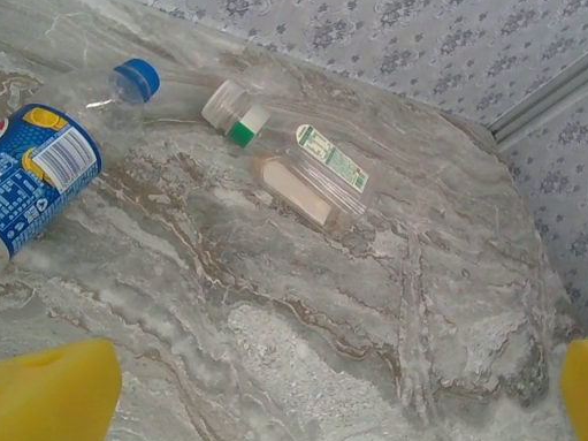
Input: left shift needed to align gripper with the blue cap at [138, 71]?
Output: Yes
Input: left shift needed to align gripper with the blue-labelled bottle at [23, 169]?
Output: Yes
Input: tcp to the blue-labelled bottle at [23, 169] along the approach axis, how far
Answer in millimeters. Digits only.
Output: 146
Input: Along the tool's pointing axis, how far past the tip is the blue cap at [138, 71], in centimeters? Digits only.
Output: 26.6
